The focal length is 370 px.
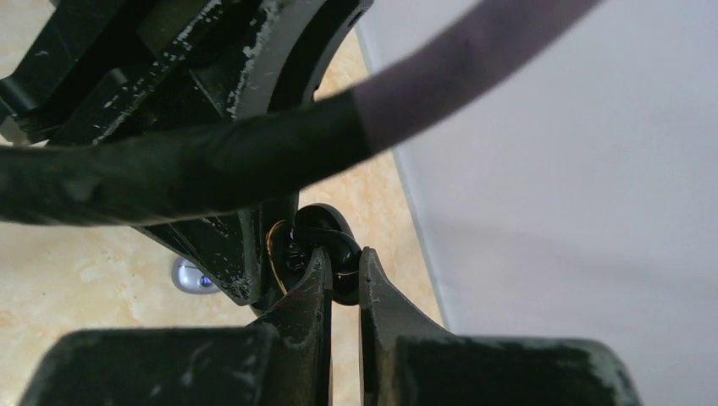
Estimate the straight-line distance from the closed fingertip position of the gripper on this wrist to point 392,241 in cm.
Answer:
48.6

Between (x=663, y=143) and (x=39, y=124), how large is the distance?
21.43 inches

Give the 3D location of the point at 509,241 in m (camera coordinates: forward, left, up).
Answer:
(0.598, -0.246, -0.059)

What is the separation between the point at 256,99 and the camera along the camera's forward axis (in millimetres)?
97

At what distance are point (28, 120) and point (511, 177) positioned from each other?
557 millimetres

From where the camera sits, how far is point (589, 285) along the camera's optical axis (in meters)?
0.537

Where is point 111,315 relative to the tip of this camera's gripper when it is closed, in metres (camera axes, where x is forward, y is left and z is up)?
(0.204, 0.238, -0.087)

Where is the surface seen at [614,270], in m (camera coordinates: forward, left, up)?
(0.506, -0.356, -0.090)

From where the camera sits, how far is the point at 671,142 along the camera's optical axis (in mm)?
412

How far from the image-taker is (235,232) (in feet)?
0.426

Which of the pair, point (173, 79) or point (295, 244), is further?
point (295, 244)

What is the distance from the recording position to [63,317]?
1.079 ft

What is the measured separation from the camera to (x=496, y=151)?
0.554 meters

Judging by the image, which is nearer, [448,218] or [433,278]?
[448,218]

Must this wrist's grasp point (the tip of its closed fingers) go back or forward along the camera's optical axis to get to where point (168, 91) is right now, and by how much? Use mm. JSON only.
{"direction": "back", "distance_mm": 51}

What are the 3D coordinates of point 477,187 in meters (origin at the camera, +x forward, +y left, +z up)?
(0.597, -0.193, 0.030)

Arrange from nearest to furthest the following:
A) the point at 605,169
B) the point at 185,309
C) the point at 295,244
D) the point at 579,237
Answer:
the point at 295,244, the point at 185,309, the point at 605,169, the point at 579,237

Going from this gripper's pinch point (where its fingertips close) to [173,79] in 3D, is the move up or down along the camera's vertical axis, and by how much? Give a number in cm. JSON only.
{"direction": "up", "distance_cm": 5.3}

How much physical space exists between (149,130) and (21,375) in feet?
1.128

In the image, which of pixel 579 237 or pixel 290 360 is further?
pixel 579 237

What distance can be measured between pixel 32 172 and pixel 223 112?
0.141 feet

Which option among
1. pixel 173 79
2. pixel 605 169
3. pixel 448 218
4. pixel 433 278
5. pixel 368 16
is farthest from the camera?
pixel 433 278

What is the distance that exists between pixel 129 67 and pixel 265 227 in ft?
0.225

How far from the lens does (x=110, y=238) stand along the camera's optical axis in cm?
35.5

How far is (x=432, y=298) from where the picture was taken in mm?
699

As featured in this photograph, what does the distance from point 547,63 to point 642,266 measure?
296 millimetres

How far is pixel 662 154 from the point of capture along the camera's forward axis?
42.2 cm
